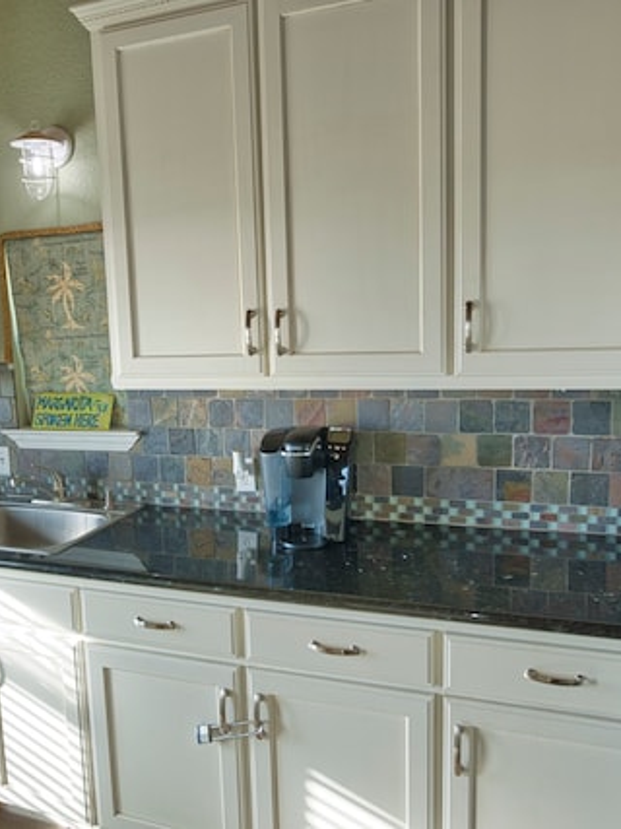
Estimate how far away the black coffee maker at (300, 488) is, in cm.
199.4
